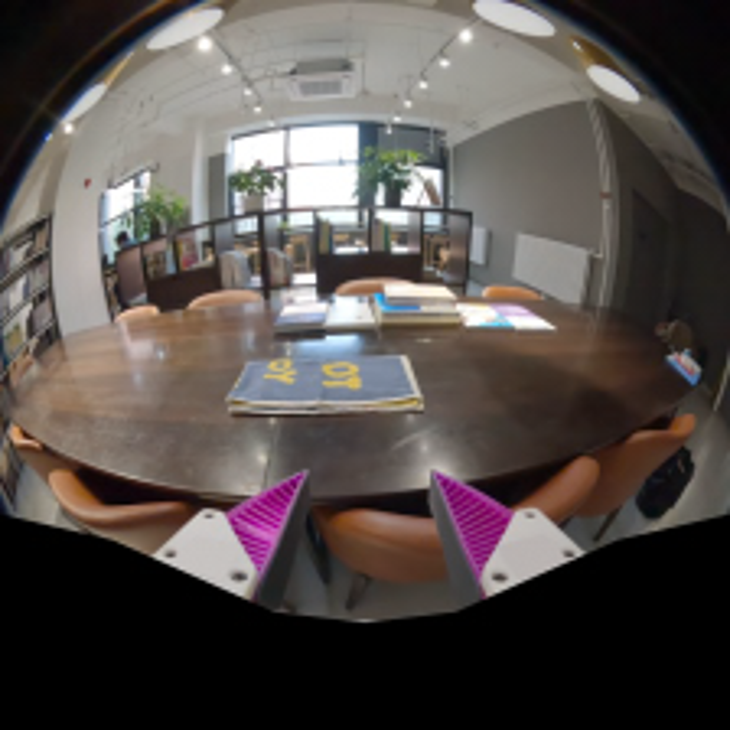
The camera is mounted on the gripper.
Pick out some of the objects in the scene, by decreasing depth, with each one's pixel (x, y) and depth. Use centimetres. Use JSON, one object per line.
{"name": "green potted plant", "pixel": [259, 180], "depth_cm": 175.1}
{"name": "green potted plant", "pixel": [386, 167], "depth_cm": 165.4}
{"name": "green potted plant", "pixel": [164, 210], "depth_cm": 161.6}
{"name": "brown leather chair", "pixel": [366, 285], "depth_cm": 126.2}
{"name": "brown leather chair", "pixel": [223, 298], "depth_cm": 119.4}
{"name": "stacked book", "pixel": [399, 304], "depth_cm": 88.3}
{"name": "stacked book", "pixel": [350, 382], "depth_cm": 56.5}
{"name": "brown leather chair", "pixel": [369, 542], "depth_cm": 31.0}

